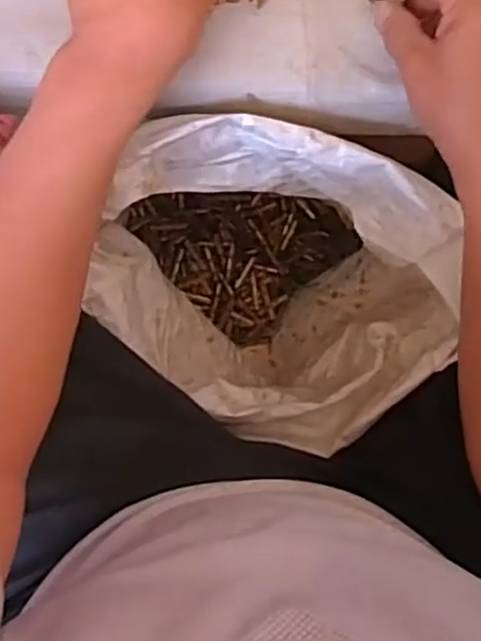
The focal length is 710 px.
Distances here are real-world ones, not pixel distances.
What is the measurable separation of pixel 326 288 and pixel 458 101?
384mm

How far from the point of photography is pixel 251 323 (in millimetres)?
813

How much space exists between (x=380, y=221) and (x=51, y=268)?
26.0 cm

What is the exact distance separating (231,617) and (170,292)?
12.36 inches

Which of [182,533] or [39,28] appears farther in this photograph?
[39,28]

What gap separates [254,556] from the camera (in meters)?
0.377

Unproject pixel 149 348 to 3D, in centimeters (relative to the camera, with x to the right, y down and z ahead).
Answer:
(-7.0, 2.1, 55.5)

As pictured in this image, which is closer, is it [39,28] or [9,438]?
[9,438]

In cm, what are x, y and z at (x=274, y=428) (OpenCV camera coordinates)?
(2.9, 8.8, 59.0)

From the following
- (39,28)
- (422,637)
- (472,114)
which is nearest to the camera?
(422,637)

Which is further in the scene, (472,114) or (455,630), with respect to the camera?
(472,114)

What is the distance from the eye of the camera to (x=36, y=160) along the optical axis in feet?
1.205

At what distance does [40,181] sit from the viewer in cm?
36.6

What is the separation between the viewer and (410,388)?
20.83 inches

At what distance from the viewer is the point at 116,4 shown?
0.377 meters

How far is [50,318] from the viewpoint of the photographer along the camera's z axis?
38.6 centimetres

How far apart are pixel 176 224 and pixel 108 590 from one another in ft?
1.628

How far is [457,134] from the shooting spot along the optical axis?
425mm

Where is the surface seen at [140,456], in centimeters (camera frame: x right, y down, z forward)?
(-6.4, 8.8, 47.1)

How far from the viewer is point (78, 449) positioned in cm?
45.2

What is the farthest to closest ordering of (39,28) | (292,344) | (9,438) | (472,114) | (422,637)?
(292,344), (39,28), (472,114), (9,438), (422,637)

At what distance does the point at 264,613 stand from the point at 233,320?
0.490 meters
